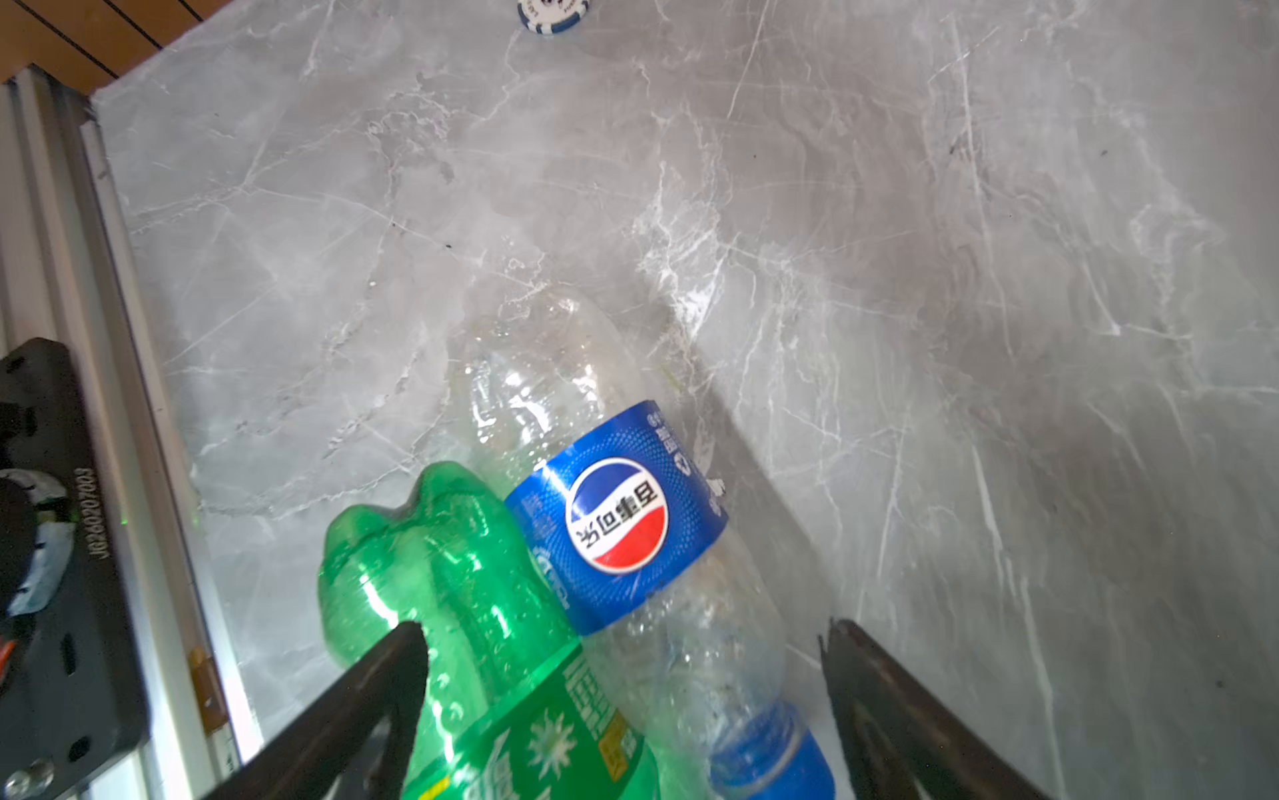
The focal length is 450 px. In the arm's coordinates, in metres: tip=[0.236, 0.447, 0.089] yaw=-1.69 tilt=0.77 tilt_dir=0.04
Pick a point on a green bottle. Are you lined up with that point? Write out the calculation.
Green bottle: pixel (470, 609)
Spot straight below the gripper: (630, 627)
Gap right in the image ~ -0.044 m
Gap up in the image ~ 0.003 m
Image right, in the arm's axes = (cos(yaw), sin(yaw)) = (cos(-1.69), sin(-1.69)) = (-0.119, -0.993)
Image up, in the arm's axes = (-sin(yaw), cos(yaw)) = (0.993, -0.119)
Move = gap right * image right + gap up * image up = -0.044 * (-0.119, -0.993) + 0.003 * (0.993, -0.119) = (0.008, 0.043) m
Target = tip + move = (0.236, 0.447) + (0.008, 0.043) = (0.244, 0.490) m
Distance to move = sqrt(0.008**2 + 0.043**2) = 0.044 m
Lined up (within 0.02 m)? 0.044 >= 0.02, so no
